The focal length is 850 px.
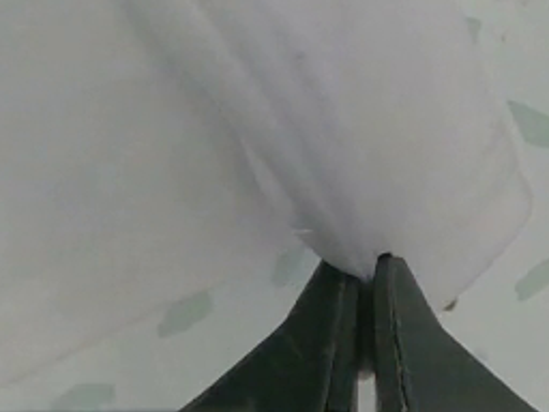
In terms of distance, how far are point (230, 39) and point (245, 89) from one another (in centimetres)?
1.0

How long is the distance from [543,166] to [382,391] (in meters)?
0.116

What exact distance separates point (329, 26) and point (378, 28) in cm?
1.0

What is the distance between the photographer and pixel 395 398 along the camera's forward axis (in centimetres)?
8.5

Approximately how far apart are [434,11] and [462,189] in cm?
4.2

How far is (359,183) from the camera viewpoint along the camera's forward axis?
179mm

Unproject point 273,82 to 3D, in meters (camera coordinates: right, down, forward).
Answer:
(0.000, -0.024, 0.164)

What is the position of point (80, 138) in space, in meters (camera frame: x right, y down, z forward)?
(-0.036, -0.013, 0.165)

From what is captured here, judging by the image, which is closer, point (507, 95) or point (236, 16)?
point (236, 16)

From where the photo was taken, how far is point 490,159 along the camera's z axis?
184mm

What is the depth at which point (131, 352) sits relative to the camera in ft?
0.629

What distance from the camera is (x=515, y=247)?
19.9cm

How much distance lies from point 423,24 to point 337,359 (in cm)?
9.0

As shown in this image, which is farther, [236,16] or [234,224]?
[234,224]

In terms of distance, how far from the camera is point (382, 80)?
0.560 feet

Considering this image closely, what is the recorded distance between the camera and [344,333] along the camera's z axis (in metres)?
0.107

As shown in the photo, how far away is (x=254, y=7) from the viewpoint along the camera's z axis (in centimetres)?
15.6

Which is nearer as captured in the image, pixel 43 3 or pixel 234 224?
pixel 43 3

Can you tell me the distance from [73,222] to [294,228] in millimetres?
45

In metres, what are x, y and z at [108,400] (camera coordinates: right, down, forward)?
(-0.037, 0.044, 0.197)

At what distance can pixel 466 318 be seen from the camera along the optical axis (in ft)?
0.679
